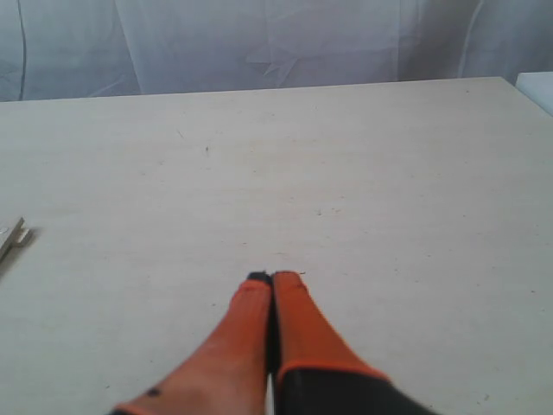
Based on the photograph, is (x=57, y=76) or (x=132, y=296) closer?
(x=132, y=296)

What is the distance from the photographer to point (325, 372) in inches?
2.79

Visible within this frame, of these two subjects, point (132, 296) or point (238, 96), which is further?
point (238, 96)

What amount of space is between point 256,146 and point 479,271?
283 millimetres

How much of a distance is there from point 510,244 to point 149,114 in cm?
47.4

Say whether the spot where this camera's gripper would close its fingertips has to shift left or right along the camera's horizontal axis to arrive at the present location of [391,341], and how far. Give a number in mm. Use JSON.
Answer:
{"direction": "right", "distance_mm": 83}

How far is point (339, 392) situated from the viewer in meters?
0.064

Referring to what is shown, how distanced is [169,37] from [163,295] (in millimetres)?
530

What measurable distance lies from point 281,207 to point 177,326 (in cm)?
15.7

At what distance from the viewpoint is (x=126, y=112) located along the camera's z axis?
61.7 cm

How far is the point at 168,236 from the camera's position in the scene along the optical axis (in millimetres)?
400

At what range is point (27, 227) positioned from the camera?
42.0 cm

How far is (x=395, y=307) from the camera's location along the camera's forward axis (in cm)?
32.6

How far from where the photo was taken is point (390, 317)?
318 millimetres

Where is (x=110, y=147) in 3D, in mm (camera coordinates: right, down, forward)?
(-208, -53, 538)

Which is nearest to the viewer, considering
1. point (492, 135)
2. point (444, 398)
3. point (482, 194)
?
point (444, 398)

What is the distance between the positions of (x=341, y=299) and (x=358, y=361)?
0.871ft

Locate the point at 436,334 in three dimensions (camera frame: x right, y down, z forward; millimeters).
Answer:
(115, 103, 306)

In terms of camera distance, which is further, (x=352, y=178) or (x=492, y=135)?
(x=492, y=135)

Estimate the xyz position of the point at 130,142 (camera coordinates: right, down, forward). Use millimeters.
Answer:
(-184, -60, 546)

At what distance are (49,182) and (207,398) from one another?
0.485 meters

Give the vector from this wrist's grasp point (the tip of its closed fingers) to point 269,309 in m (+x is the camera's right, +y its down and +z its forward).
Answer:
(-0.001, -0.005, -0.025)

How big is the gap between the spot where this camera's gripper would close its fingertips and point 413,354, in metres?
0.215

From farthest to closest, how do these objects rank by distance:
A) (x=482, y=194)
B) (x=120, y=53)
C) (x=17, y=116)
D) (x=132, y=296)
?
(x=120, y=53) > (x=17, y=116) > (x=482, y=194) > (x=132, y=296)

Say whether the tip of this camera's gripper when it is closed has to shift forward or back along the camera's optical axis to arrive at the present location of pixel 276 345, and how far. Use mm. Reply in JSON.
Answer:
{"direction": "back", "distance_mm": 19}

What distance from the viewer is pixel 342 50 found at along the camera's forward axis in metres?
0.739

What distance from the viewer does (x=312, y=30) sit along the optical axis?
72.2 cm
